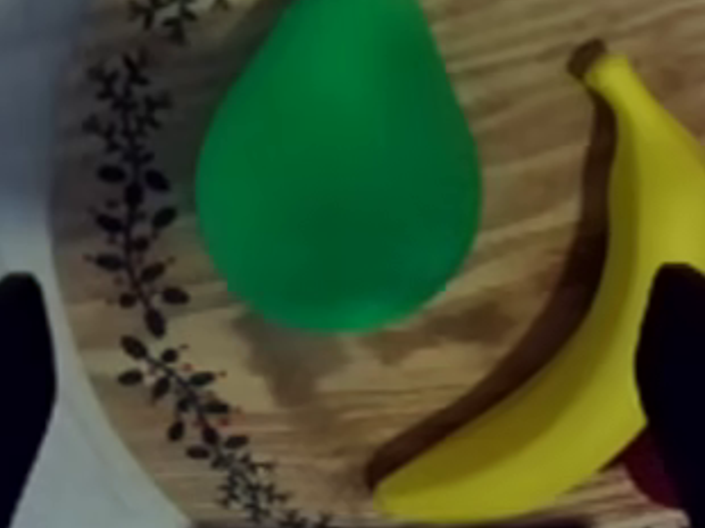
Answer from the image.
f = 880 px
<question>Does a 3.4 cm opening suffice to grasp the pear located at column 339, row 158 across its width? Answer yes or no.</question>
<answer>No</answer>
